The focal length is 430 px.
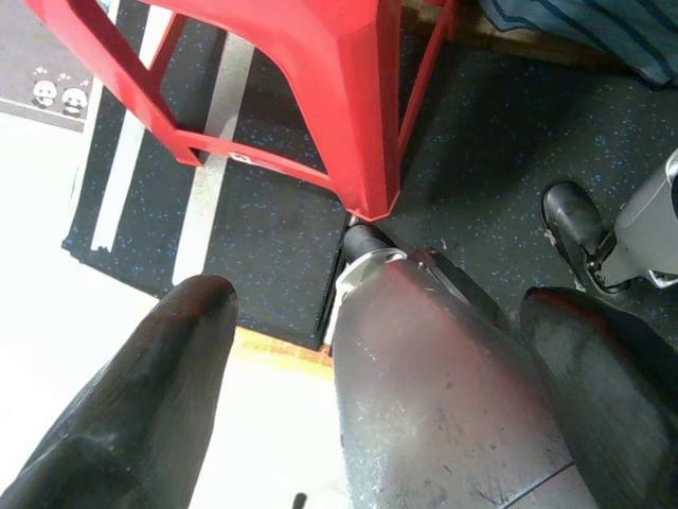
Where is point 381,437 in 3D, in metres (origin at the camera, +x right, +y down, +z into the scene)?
(0.011, 0.052, 0.122)

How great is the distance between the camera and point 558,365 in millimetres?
83

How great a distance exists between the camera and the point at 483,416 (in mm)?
105

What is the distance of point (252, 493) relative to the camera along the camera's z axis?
2.224 feet

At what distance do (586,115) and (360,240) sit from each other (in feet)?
1.230

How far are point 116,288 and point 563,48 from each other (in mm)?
745

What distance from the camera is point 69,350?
0.649 m

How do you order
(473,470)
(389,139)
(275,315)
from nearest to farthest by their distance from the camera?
(473,470), (389,139), (275,315)

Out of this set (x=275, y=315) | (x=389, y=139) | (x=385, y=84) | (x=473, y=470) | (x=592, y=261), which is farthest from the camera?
(x=275, y=315)

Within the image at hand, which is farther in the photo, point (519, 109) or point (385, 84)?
point (519, 109)

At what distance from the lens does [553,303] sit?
0.088 meters

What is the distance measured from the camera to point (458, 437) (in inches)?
4.11

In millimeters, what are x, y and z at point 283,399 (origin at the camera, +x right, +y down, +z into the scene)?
(-93, 229, 675)

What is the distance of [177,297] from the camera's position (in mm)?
80

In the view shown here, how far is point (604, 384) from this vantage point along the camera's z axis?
6.9 cm

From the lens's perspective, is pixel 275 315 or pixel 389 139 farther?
pixel 275 315

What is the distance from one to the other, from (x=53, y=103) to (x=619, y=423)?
2.531 ft

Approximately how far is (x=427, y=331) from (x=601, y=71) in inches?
25.52

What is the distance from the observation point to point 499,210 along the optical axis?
639mm

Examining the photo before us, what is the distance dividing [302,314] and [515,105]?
1.453 feet

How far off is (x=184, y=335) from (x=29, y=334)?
0.739m

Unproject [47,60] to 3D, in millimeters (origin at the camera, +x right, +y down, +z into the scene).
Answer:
(-437, -284, 634)

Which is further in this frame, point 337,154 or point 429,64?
point 429,64
